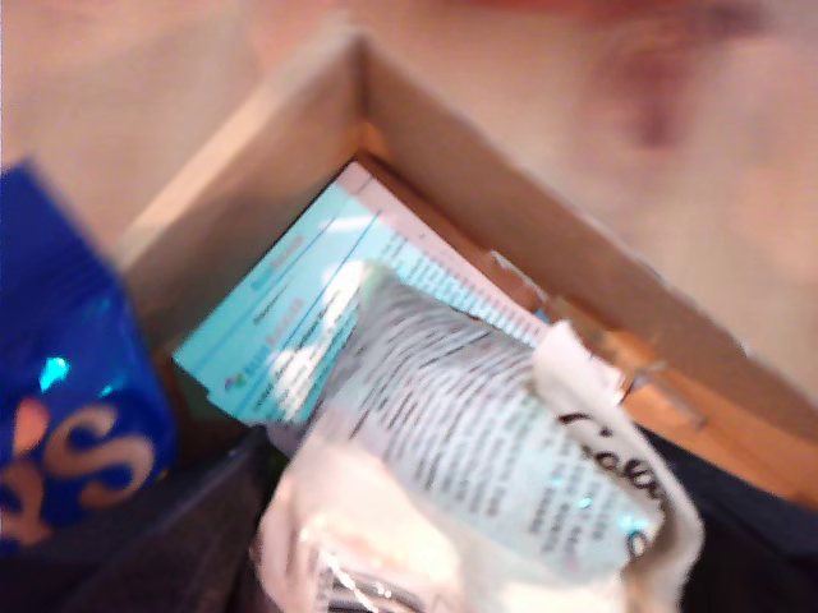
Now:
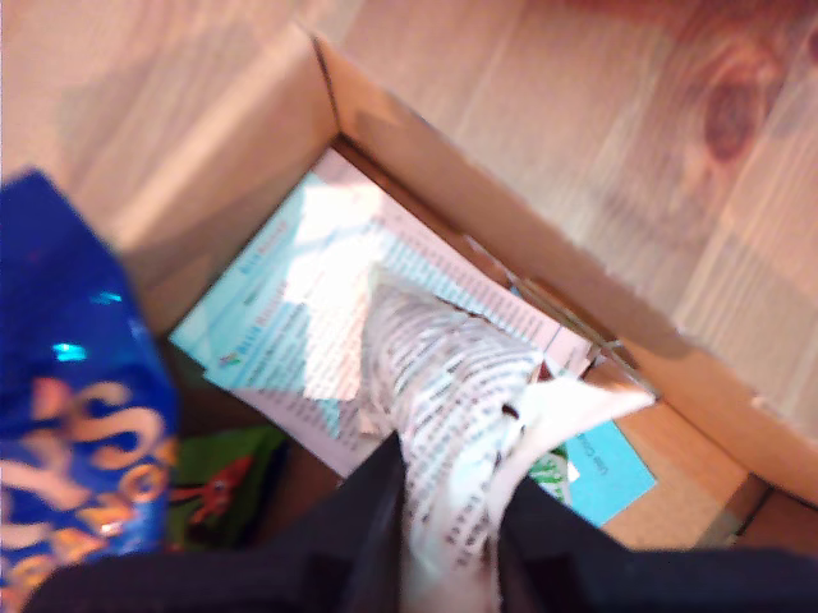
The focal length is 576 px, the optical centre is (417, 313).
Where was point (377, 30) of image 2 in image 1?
out of view
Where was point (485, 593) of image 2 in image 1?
moved
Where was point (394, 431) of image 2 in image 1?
moved
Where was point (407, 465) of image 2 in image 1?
moved
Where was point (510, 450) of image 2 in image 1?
moved
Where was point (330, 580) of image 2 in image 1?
on the gripper
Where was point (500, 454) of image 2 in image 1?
moved
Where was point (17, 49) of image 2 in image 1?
out of view
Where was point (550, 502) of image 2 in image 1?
on the gripper
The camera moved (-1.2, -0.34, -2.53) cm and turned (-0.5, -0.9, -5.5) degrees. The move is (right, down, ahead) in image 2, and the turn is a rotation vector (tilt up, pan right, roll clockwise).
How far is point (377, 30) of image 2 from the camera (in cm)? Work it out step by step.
Same point in image 1: out of view, so can't triangulate
Depth ≈ 20.4 cm
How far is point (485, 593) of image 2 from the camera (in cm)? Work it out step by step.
Same point in image 1: it moved, so can't triangulate
Depth ≈ 9.3 cm
